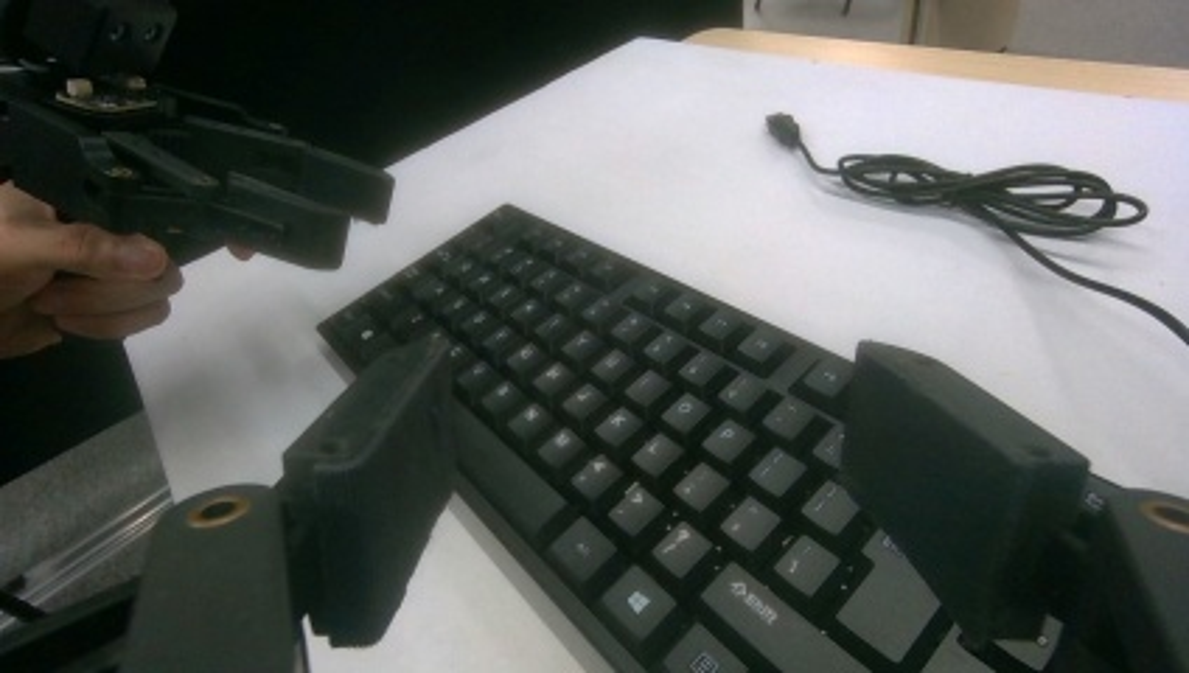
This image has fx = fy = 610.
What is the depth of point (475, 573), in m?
0.21
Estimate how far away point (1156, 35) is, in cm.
159.4
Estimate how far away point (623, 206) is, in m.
0.36
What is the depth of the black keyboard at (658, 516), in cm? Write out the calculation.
Real size ~ 12.5 cm
Edge pixels: (559, 603), (842, 356)
Size in pixels = sqrt((842 - 559)**2 + (603 - 356)**2) = 376 px
Distance = focal length * real size / size in pixels = 610 * 12.5 / 376 = 20.3 cm
